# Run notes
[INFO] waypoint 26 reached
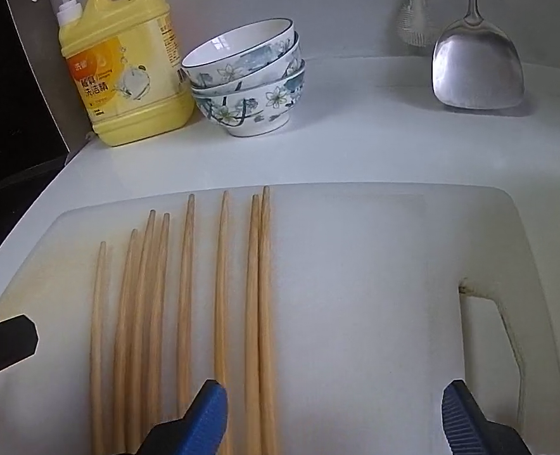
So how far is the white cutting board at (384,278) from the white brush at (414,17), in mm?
Approximately 333 millimetres
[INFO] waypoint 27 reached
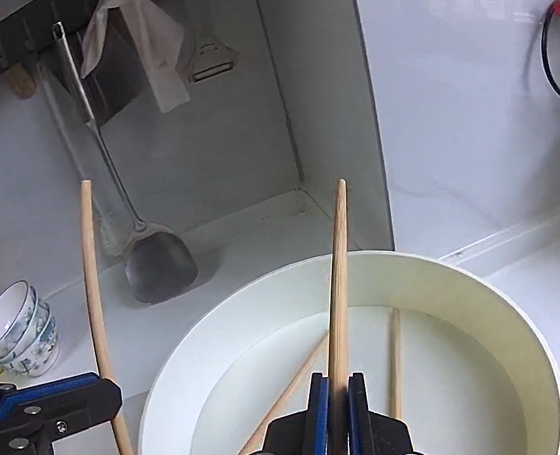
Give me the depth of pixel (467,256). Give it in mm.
Approximately 361 millimetres
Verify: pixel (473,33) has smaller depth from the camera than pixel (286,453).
Nope
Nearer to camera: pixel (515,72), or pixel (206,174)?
Pixel (515,72)
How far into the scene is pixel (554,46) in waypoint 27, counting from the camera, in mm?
Approximately 280 millimetres
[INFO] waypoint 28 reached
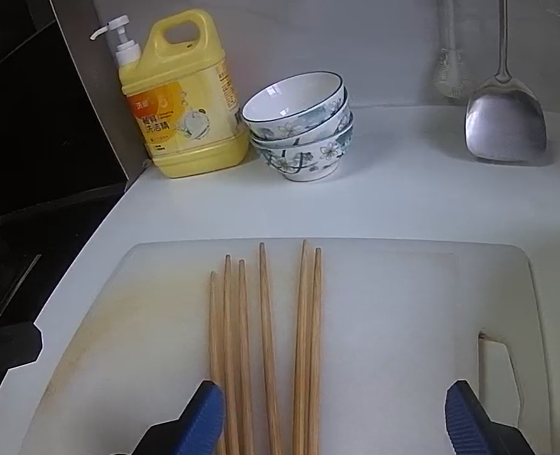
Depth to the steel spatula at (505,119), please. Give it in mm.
Approximately 366 millimetres
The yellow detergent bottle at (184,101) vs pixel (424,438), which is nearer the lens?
Pixel (424,438)
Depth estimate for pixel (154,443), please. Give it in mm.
Approximately 79 millimetres
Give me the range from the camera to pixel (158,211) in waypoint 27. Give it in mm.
Approximately 548 millimetres
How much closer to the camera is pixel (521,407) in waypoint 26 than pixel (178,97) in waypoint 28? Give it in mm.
336 millimetres
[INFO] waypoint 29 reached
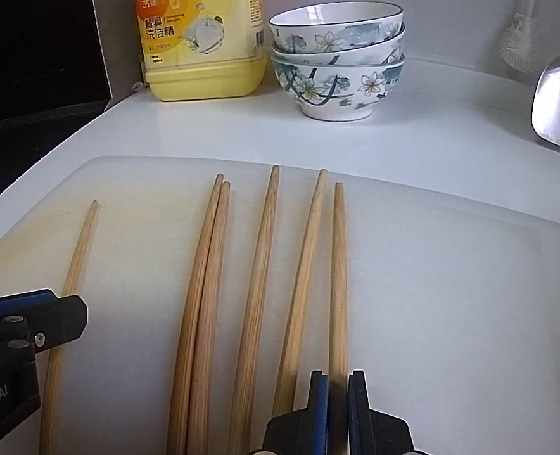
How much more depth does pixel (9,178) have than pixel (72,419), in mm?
Approximately 235 millimetres
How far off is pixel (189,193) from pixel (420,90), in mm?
Approximately 300 millimetres
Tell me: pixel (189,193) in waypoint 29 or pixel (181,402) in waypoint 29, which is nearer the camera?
Pixel (181,402) in waypoint 29
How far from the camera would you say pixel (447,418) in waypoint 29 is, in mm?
Approximately 112 millimetres
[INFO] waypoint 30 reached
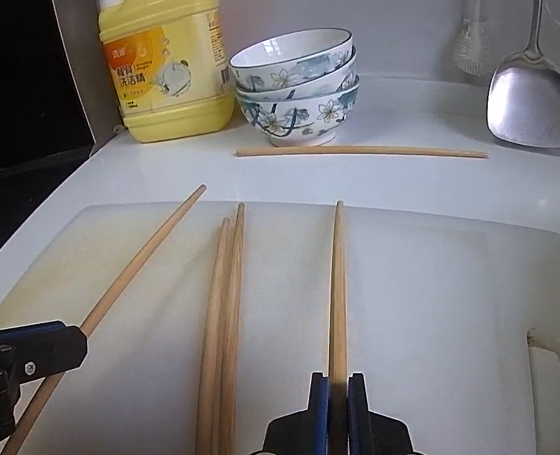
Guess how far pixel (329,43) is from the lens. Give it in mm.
Approximately 362 millimetres
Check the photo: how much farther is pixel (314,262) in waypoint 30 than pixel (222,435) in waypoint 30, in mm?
Approximately 78 millimetres
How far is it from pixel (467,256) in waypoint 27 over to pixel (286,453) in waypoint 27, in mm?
Approximately 344 millimetres
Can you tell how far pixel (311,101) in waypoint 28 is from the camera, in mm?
Approximately 447 millimetres
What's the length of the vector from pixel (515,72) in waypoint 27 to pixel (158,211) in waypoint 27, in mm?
Approximately 477 millimetres
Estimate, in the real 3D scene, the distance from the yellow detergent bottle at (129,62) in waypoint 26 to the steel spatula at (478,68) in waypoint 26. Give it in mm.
Approximately 374 millimetres
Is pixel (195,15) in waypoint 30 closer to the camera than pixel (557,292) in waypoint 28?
Nope
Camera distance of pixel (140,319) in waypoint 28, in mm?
Approximately 329 millimetres
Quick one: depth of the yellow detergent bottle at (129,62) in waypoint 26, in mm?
Approximately 405 millimetres
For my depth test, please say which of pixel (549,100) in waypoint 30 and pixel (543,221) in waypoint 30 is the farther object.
Pixel (549,100) in waypoint 30
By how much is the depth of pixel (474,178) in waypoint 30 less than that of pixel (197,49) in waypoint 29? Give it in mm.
86 millimetres
